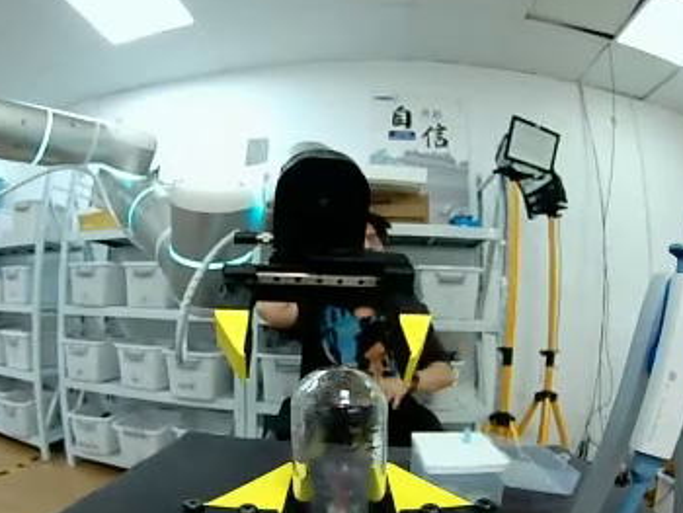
I need to know which is nearer the camera, the point at column 586, row 168 or the point at column 336, row 252. Answer: the point at column 336, row 252
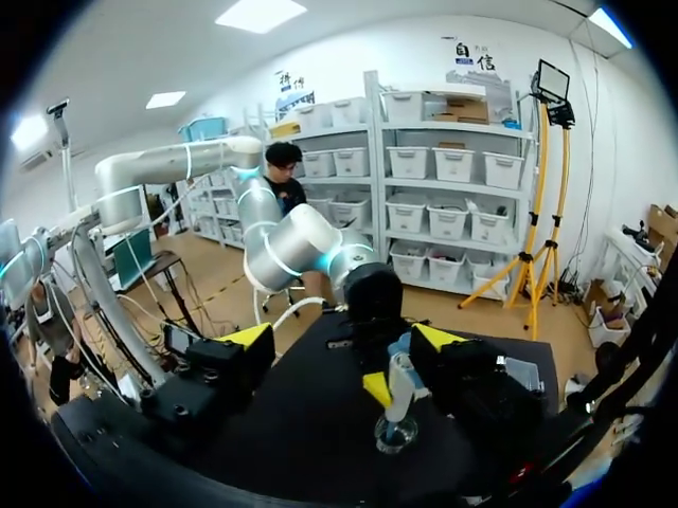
I need to know which is nearer the camera, the point at column 381, row 361 or the pipette at column 399, row 383. Answer: the pipette at column 399, row 383
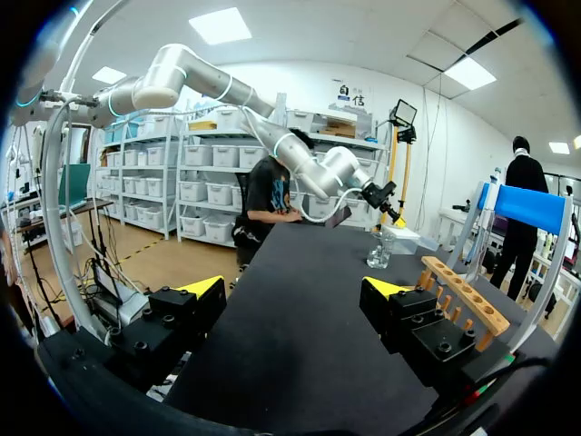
I need to know which is nearer the camera, the point at column 239, row 73 or the point at column 339, row 232. Answer: the point at column 339, row 232
